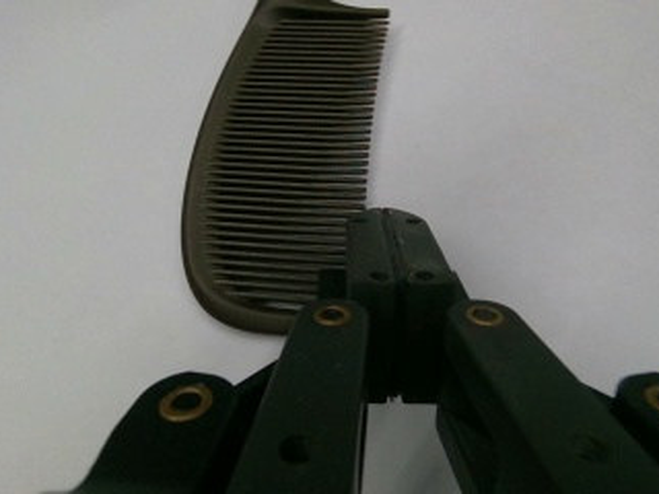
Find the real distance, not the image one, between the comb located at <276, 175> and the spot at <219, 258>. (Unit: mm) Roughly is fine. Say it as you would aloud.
Twenty-seven millimetres.
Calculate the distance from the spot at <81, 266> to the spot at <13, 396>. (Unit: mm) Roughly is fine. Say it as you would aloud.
Thirty-six millimetres.
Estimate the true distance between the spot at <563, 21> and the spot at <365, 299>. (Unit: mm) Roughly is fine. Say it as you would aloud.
One hundred twenty-nine millimetres.
